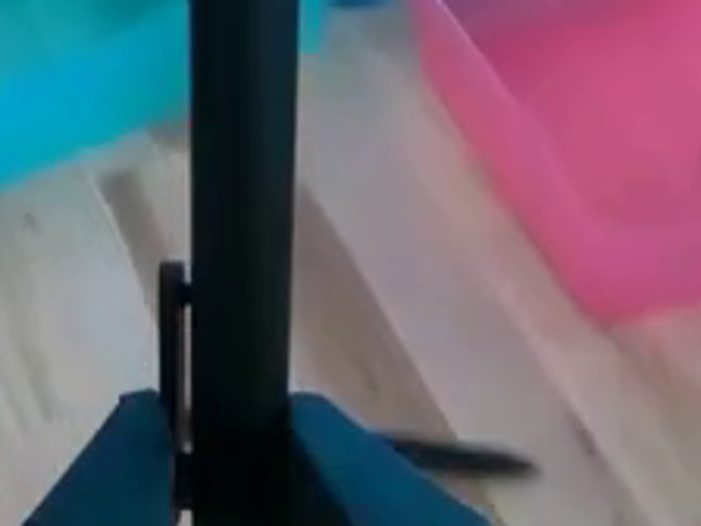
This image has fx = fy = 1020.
How far from the camera would you say the dark pen at <236, 145> is? Report lengths in m. -> around 0.094 m
Distance, the surface at <555, 502> to the dark pen at <236, 145>? Report lengths in m. -> around 0.311 m
Range to the surface at <580, 417>? Report lengths in m. -> around 0.398 m
Determine the additional camera distance of the surface at <126, 386> over the surface at <230, 367>. Report lengths in m. -> around 0.309 m
